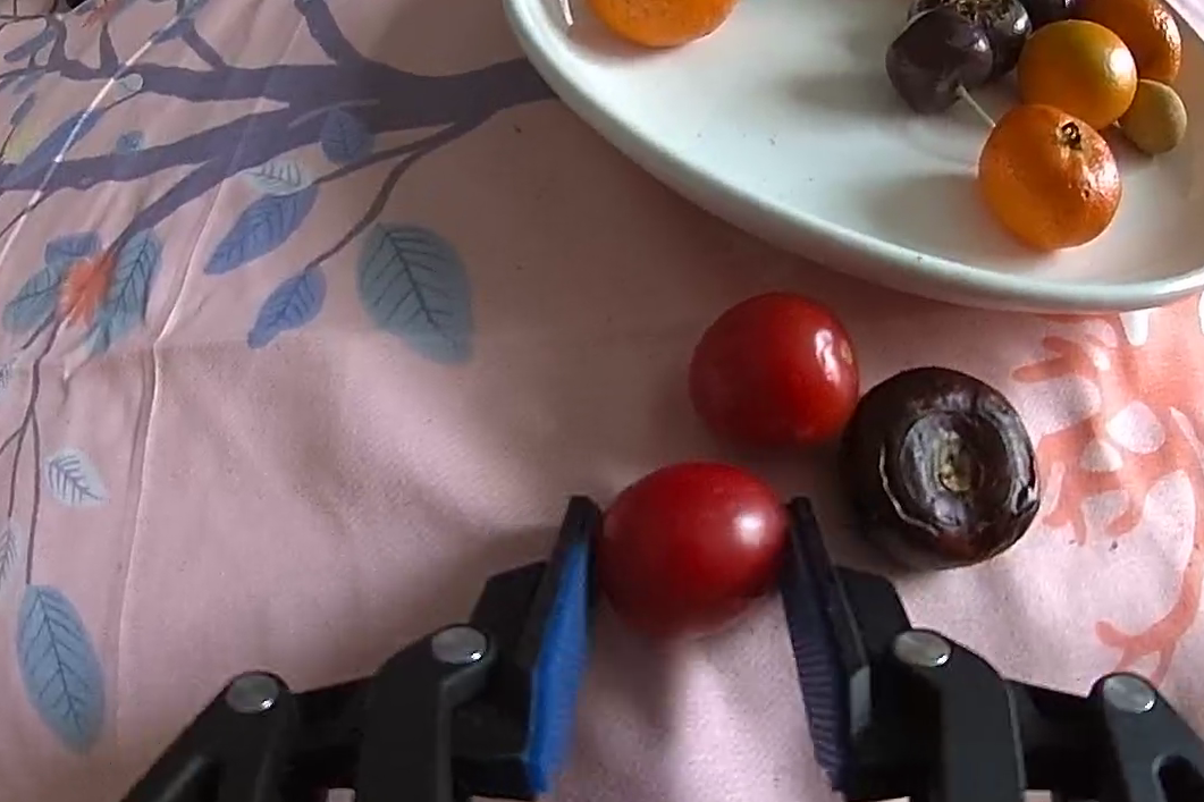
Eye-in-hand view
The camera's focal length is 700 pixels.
Operator: Suppose a robot drags the dark wrinkled fruit seen at (935, 456) a little to the right. Relative to the image, is that away from the centre or toward the centre?
[1] toward the centre
[2] away from the centre
Robot: [2] away from the centre
Operator: Suppose the planner flips the frame vertically. Which side, right or left, holds the dark wrinkled fruit seen at (935, 456)?
[1] left
[2] right
Robot: [2] right
